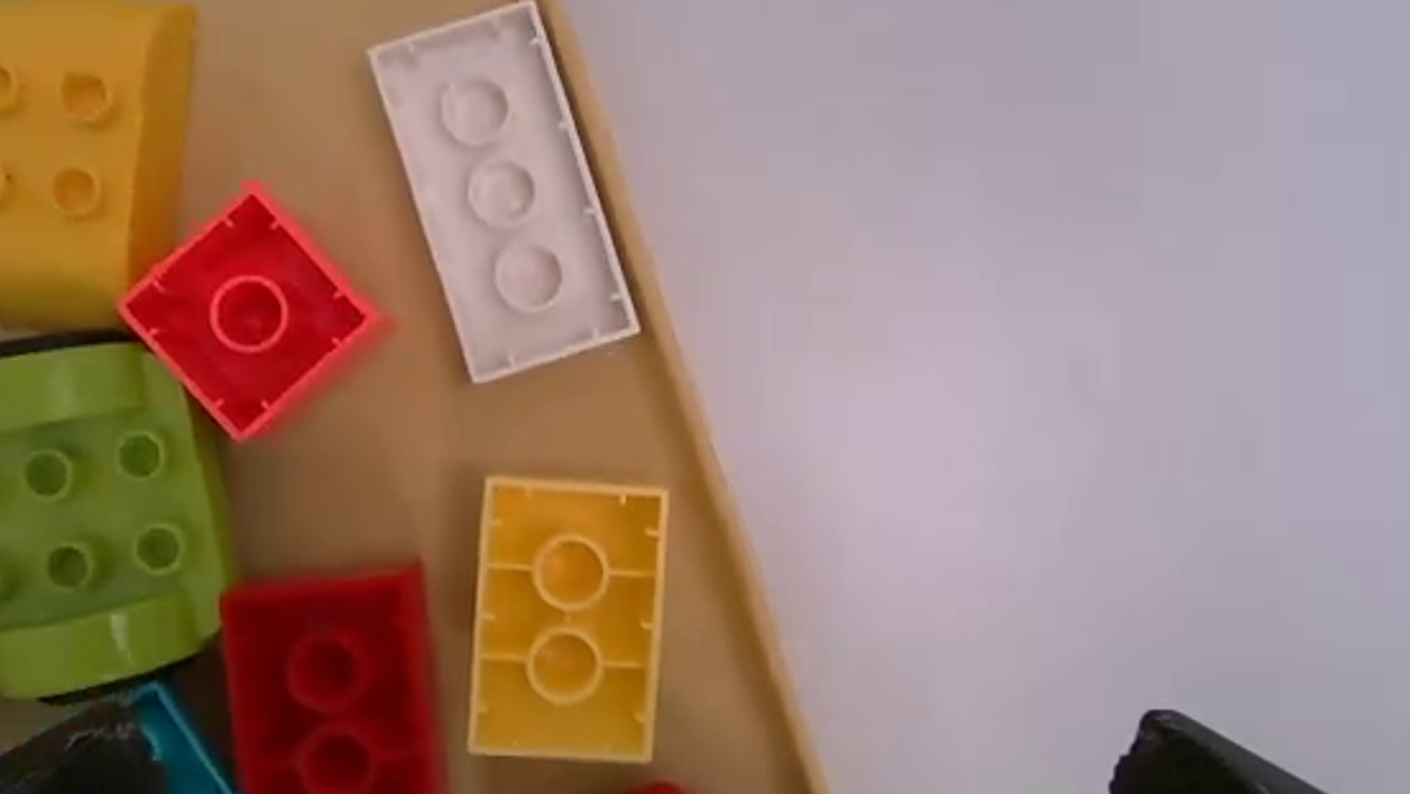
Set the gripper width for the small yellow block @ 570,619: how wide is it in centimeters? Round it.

3 cm

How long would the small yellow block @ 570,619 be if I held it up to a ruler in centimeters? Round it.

5 cm

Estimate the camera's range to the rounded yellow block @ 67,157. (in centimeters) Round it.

17 cm

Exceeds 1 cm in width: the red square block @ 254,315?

Yes

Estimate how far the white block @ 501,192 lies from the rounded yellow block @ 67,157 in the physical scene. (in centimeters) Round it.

7 cm

